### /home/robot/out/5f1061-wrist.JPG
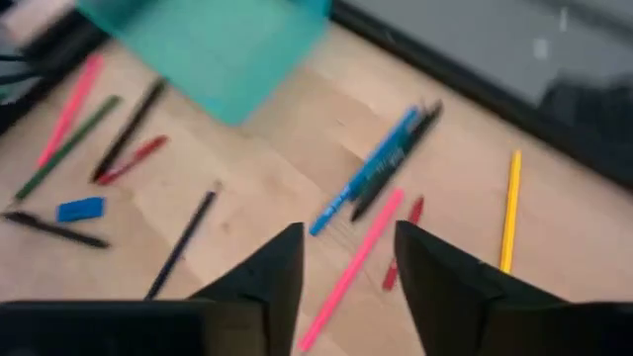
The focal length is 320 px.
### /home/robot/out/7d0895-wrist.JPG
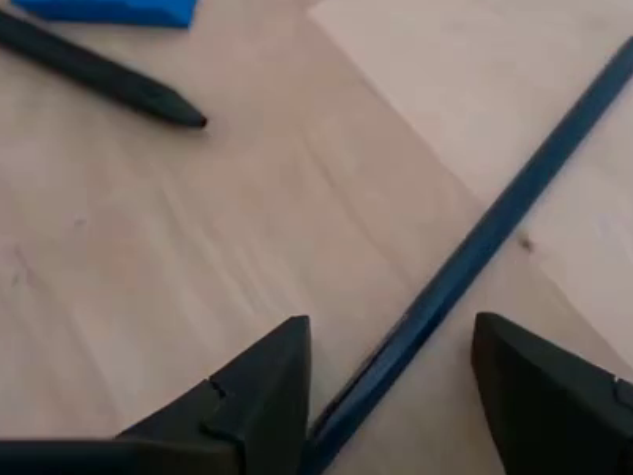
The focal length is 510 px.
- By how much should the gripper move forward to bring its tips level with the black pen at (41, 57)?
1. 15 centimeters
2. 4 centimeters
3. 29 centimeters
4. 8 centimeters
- 2. 4 centimeters
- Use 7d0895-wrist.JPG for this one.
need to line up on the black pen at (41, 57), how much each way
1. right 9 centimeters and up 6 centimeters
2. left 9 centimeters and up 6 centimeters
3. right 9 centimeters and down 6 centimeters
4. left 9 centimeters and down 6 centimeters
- 2. left 9 centimeters and up 6 centimeters
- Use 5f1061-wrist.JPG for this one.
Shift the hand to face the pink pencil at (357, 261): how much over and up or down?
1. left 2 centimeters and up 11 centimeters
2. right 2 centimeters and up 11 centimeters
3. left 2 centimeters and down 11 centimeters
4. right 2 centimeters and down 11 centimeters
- 4. right 2 centimeters and down 11 centimeters
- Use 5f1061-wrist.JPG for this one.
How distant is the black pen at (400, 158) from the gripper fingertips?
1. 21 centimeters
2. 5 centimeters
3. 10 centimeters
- 1. 21 centimeters
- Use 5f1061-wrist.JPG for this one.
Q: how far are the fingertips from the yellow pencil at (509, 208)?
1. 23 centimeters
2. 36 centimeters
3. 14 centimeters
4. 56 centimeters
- 1. 23 centimeters
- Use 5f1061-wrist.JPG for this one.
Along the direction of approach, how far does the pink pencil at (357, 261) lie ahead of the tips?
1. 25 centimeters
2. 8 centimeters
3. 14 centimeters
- 3. 14 centimeters
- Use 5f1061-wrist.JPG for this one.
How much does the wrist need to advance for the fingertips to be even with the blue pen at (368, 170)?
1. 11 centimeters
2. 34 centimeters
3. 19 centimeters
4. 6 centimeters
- 3. 19 centimeters
